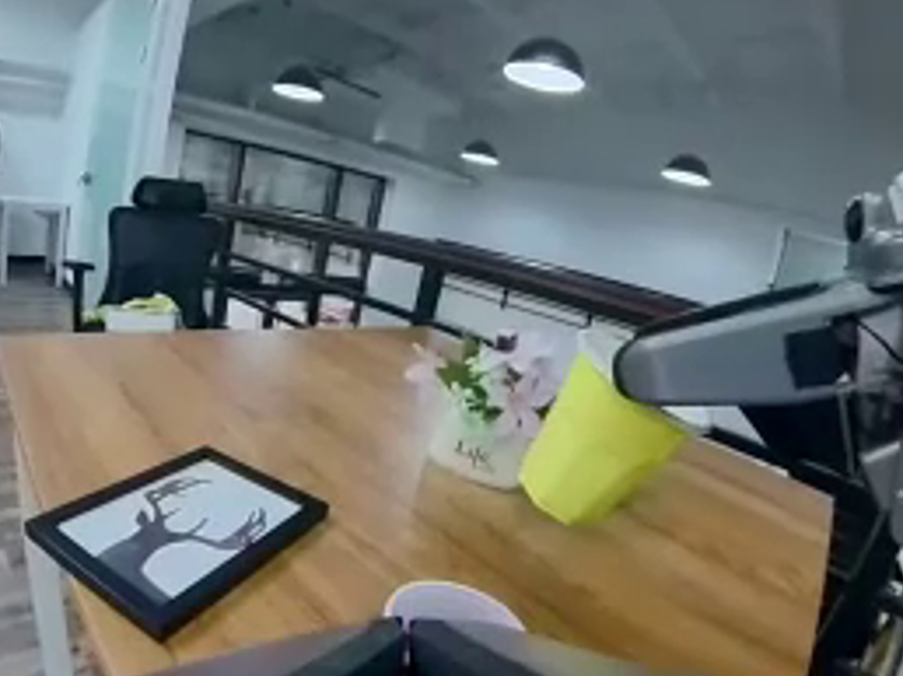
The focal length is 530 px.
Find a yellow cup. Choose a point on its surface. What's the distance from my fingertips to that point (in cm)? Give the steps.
Where the fingertips would meet: at (433, 612), depth ≈ 11.0 cm
Yellow cup: at (603, 443), depth ≈ 21.7 cm
Forward = object depth - fingertip depth = 21.7 - 11.0 = 10.7 cm
Right of the fingertips ≈ 8.0 cm
Down from the fingertips ≈ -2.2 cm
Total distance = √(forward² + right² + down²) = √(10.7² + 8.0² + (-2.2)²) = 13.5 cm
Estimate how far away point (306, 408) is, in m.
0.72
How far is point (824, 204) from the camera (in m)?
4.02
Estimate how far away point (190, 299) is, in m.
2.26
